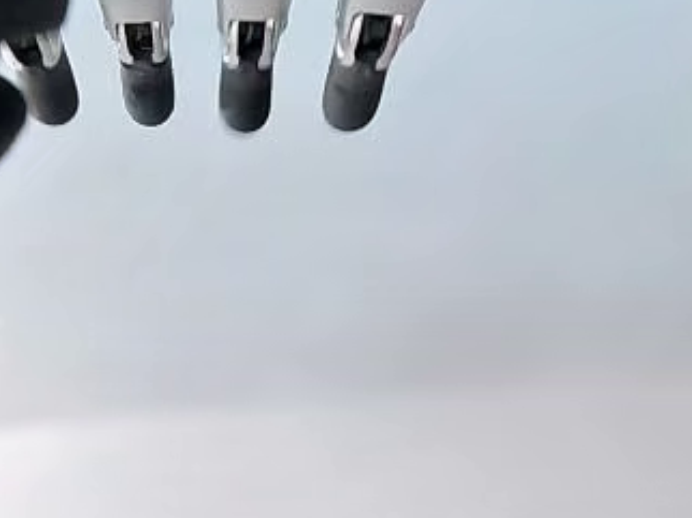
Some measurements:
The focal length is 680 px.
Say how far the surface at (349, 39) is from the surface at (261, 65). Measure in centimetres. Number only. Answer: 2.7
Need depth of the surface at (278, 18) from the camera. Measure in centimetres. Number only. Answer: 17.4
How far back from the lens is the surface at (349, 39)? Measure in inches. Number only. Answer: 6.5
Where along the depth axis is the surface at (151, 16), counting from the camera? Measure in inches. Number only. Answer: 5.0
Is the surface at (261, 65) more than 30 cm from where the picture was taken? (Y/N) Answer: N
